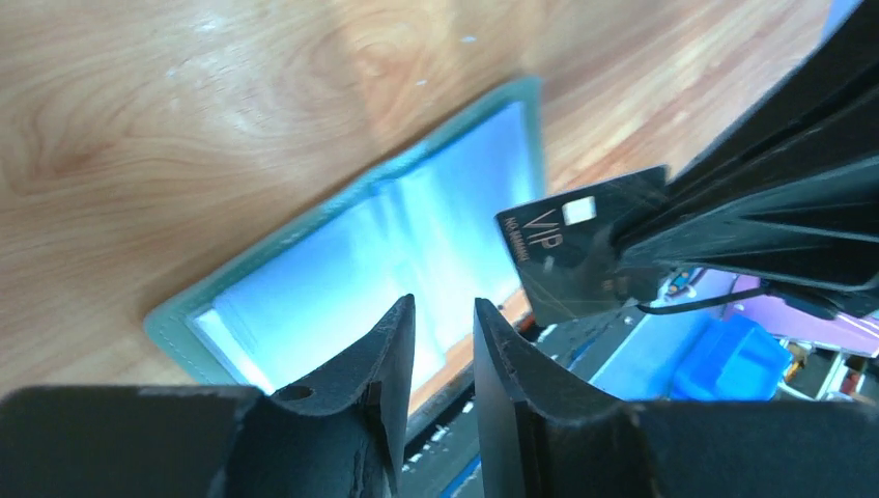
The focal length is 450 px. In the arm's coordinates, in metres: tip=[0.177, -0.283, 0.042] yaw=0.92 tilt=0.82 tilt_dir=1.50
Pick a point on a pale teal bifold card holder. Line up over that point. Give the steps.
Pale teal bifold card holder: pixel (401, 238)
Spot straight below the gripper: (393, 274)
Gap right in the picture ≈ 0.003 m
Gap up in the picture ≈ 0.014 m
Picture right, in the arm's axes = (cos(yaw), sin(yaw)) = (cos(0.92), sin(0.92)) = (0.606, 0.796)
Picture up, in the arm's axes = (-sin(yaw), cos(yaw)) = (-0.796, 0.606)
Move = gap right × picture right + gap up × picture up = 0.003 × (0.606, 0.796) + 0.014 × (-0.796, 0.606) = (-0.009, 0.011) m
Target = tip + move = (0.177, -0.283) + (-0.009, 0.011) = (0.168, -0.272) m
Length of the move = √((-0.009)² + 0.011²) = 0.014 m
Lined up before moving (within 0.02 m)? 0.014 < 0.02, so yes
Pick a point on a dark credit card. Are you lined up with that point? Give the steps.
Dark credit card: pixel (560, 230)
Spot straight below the gripper: (393, 274)
Gap right in the picture ≈ 0.037 m
Gap up in the picture ≈ 0.023 m
Picture right, in the arm's axes = (cos(yaw), sin(yaw)) = (cos(0.92), sin(0.92)) = (0.606, 0.796)
Picture up, in the arm's axes = (-sin(yaw), cos(yaw)) = (-0.796, 0.606)
Move = gap right × picture right + gap up × picture up = 0.037 × (0.606, 0.796) + 0.023 × (-0.796, 0.606) = (0.004, 0.043) m
Target = tip + move = (0.177, -0.283) + (0.004, 0.043) = (0.181, -0.240) m
Length of the move = √(0.004² + 0.043²) = 0.043 m
Lined up (within 0.02 m)? 0.043 ≥ 0.02, so no
